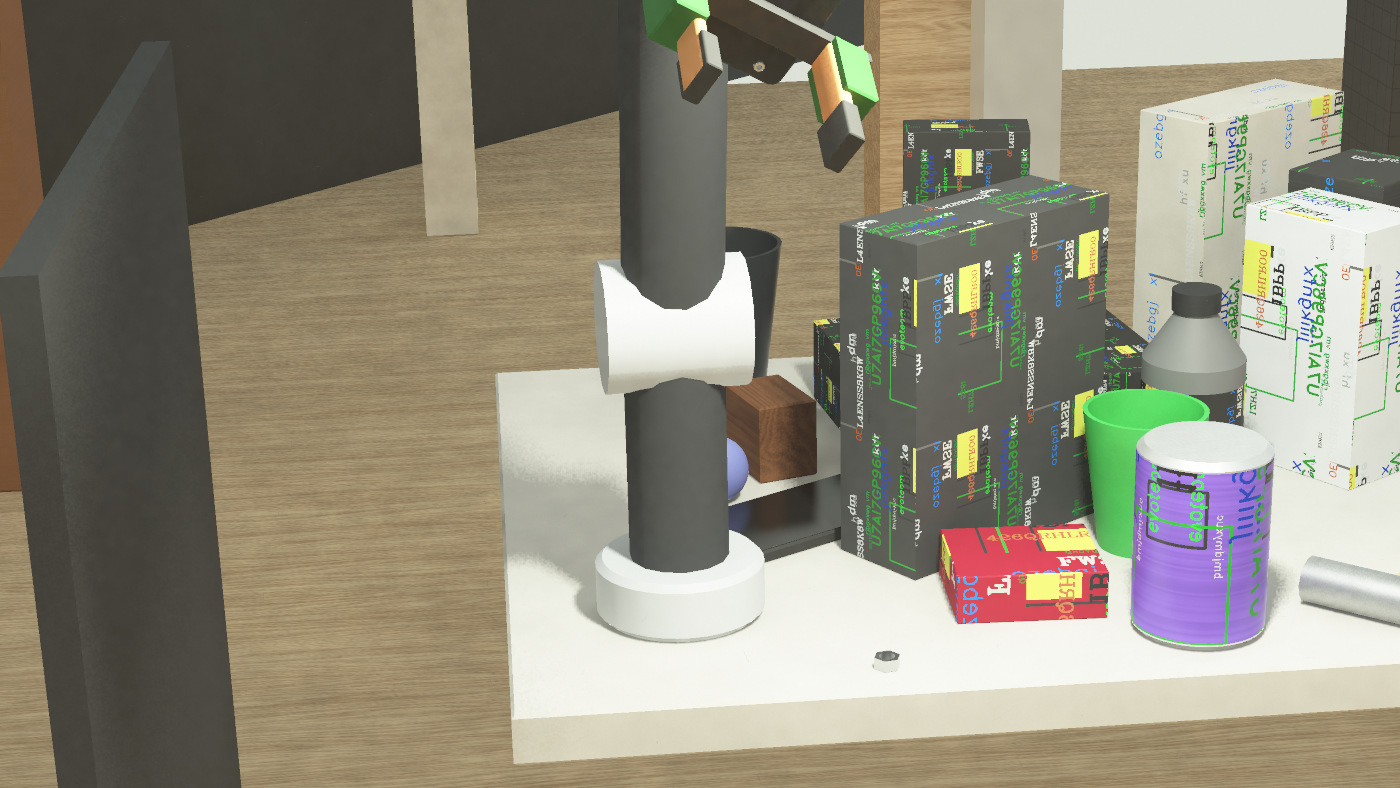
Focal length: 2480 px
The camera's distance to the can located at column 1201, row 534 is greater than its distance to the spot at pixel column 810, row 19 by 0.3 meters.
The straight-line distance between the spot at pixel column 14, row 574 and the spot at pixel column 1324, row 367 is 2.2 meters.
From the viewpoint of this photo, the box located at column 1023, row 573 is 1.4 meters away.
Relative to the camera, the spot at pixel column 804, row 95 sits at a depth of 6.0 meters.
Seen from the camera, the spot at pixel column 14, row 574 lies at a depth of 3.3 meters.
